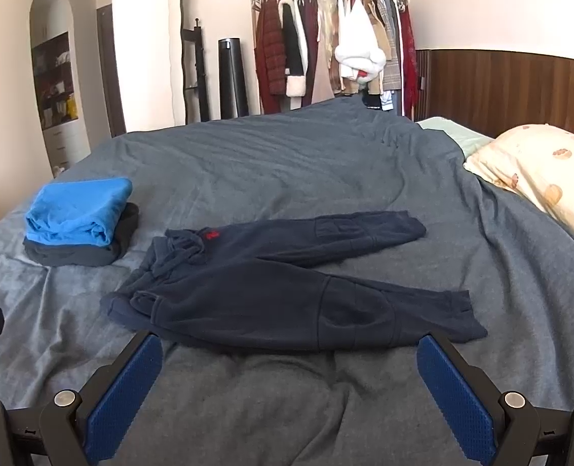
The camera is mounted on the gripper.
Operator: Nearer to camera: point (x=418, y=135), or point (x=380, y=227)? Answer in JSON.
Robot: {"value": "point (x=380, y=227)"}
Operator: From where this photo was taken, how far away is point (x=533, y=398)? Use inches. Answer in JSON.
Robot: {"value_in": 7.2}
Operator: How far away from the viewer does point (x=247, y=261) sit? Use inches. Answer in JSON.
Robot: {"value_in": 16.6}
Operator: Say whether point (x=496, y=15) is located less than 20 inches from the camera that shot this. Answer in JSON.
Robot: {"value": false}
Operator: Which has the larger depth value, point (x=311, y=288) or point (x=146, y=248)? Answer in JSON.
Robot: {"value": "point (x=146, y=248)"}
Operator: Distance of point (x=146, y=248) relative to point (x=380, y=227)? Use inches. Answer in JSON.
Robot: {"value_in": 16.4}
